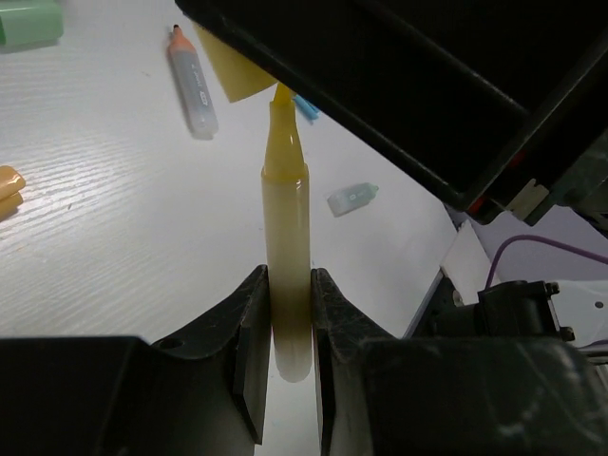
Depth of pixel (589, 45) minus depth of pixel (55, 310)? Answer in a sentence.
That's about -13.4 cm.
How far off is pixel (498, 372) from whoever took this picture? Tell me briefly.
Somewhere near 3.2 cm.
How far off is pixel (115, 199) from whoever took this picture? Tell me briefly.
About 24.5 cm from the camera.
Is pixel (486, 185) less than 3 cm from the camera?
no
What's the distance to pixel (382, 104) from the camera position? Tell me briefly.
Approximately 8.0 cm.
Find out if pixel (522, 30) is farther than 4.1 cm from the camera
yes
